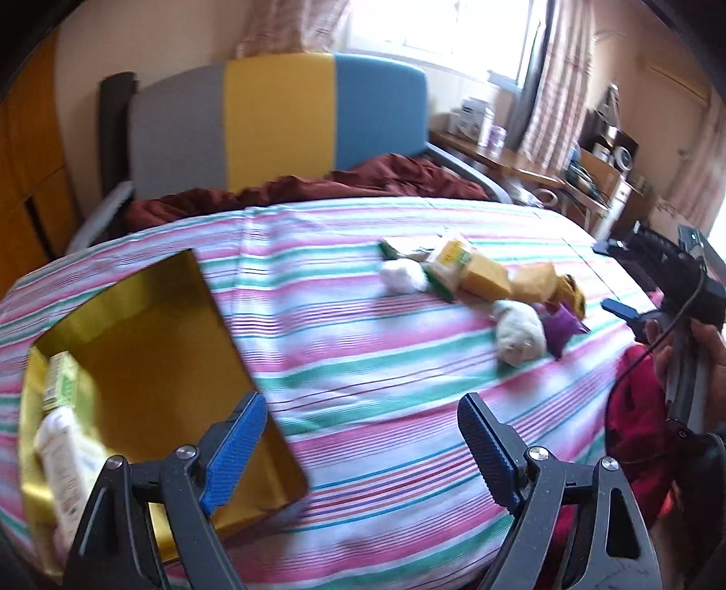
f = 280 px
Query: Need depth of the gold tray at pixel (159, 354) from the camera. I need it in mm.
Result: 231 millimetres
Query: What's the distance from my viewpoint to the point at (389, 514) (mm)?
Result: 162 millimetres
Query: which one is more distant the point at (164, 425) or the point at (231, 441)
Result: The point at (164, 425)
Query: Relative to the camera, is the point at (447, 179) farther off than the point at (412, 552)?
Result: Yep
